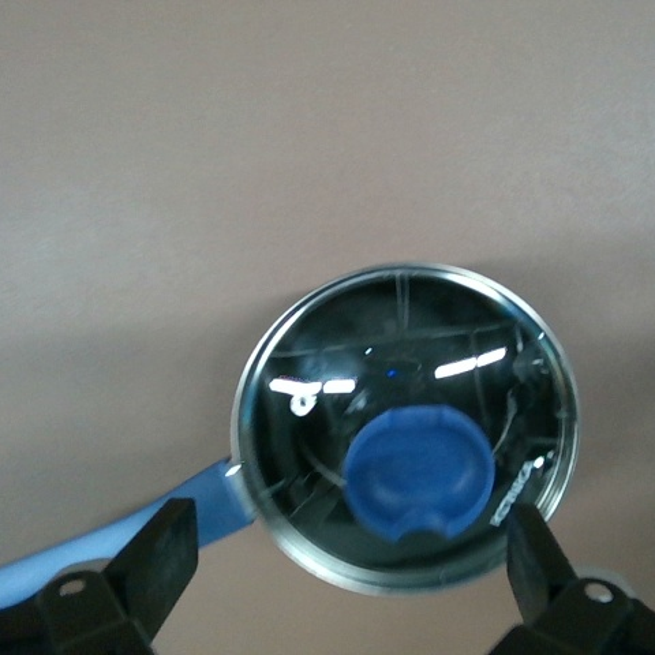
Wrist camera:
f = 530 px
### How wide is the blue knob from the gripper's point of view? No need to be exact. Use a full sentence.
The width of the blue knob is 60 mm.

